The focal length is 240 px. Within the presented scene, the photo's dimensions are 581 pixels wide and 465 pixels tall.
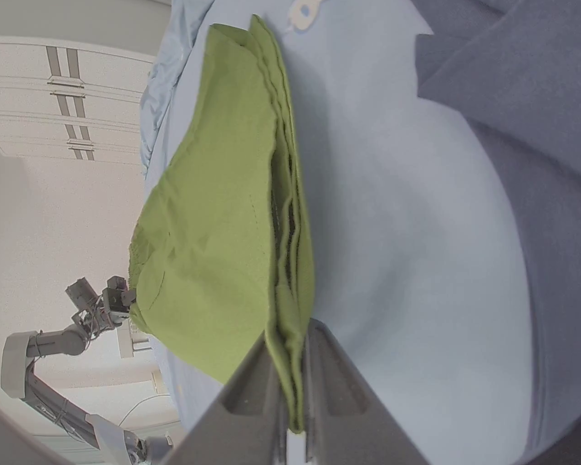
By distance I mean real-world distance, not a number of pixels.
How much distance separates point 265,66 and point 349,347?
0.534 feet

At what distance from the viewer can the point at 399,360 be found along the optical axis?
80 mm

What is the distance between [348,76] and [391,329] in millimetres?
108

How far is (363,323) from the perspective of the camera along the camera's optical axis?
93 mm

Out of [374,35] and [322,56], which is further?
[322,56]

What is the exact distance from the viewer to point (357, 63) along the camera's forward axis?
87mm

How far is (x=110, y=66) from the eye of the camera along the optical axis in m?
0.894

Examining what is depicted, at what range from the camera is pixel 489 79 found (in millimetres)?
46

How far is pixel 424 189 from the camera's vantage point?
7.2cm

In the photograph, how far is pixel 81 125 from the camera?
1.311m

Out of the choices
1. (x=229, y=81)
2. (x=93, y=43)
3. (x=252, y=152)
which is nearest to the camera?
(x=252, y=152)

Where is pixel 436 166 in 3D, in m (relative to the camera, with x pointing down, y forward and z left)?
(-0.020, 0.068, -0.048)

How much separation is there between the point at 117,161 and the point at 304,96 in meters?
2.692

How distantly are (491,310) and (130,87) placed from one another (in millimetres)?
1718

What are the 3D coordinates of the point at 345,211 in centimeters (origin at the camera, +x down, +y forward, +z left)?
(-0.9, 9.9, -2.4)

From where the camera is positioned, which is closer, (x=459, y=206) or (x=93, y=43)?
(x=459, y=206)

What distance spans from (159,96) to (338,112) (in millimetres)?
781

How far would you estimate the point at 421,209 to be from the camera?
0.073 m

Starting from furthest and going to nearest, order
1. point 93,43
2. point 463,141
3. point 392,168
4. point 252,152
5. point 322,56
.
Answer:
1. point 93,43
2. point 252,152
3. point 322,56
4. point 392,168
5. point 463,141

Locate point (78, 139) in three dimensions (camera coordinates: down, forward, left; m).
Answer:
(-0.737, 1.482, 1.818)

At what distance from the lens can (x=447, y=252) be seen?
6.7cm

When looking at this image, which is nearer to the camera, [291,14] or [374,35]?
[374,35]

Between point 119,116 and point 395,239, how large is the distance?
197.6 centimetres
